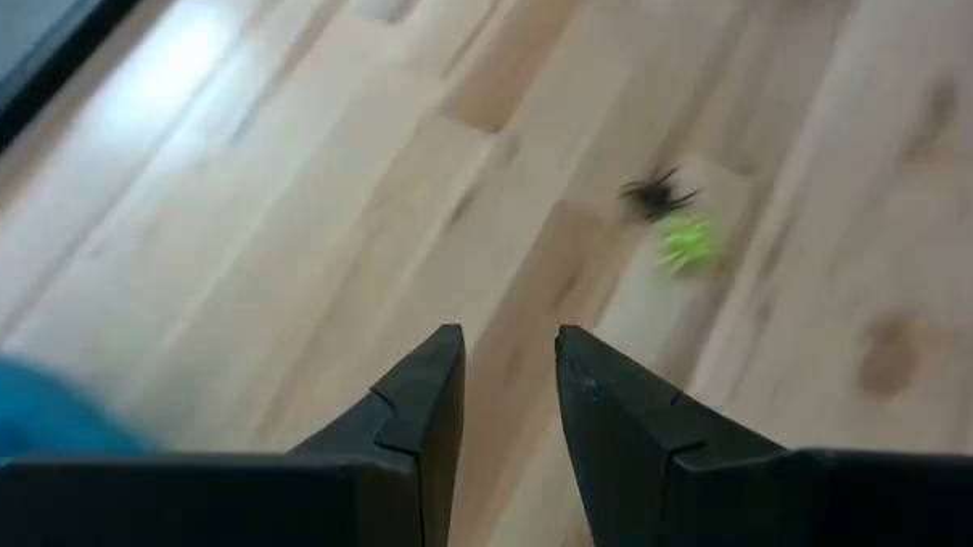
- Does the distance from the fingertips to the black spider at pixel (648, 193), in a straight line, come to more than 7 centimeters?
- Yes.
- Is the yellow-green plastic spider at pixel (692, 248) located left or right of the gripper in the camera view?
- Right.
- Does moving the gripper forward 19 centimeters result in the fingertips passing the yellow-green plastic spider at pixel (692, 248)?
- Yes.
